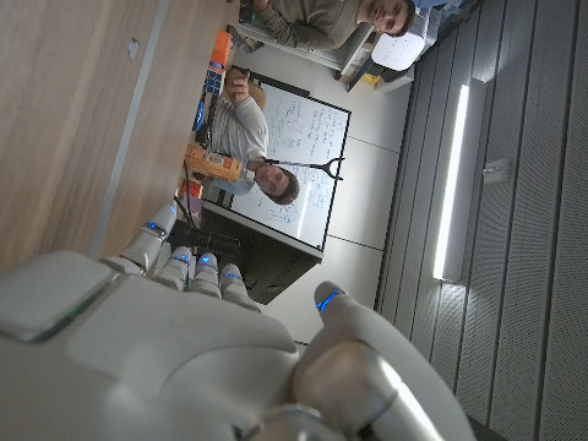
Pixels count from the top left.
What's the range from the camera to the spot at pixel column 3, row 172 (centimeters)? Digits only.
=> 11
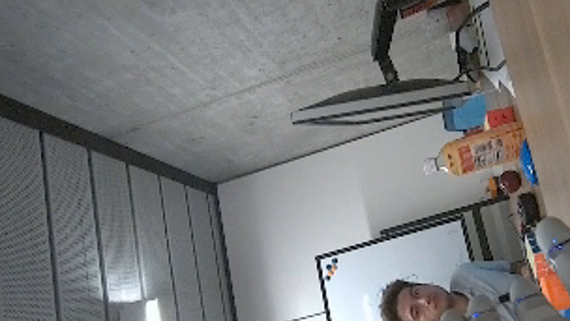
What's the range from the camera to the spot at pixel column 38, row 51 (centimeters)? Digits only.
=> 162
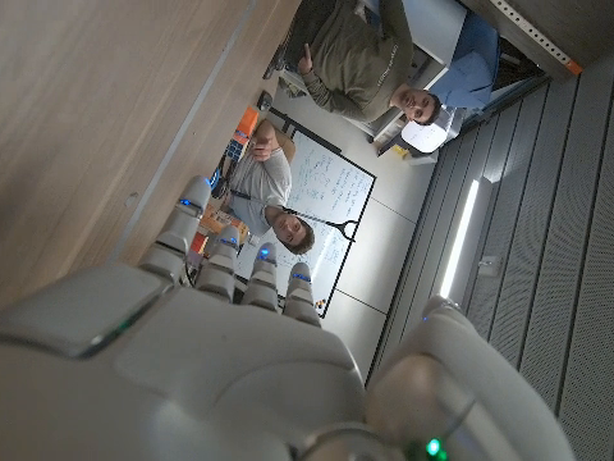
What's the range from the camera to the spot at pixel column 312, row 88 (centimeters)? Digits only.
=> 162
